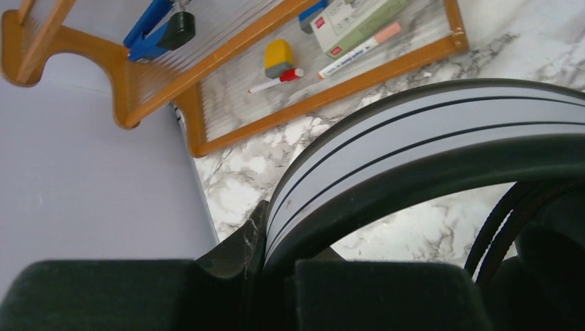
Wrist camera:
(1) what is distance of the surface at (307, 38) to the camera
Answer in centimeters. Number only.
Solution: 45.4
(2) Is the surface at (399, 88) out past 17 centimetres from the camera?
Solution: yes
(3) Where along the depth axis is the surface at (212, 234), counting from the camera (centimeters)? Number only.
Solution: 62.3
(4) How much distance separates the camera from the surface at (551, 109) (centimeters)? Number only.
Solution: 7.1
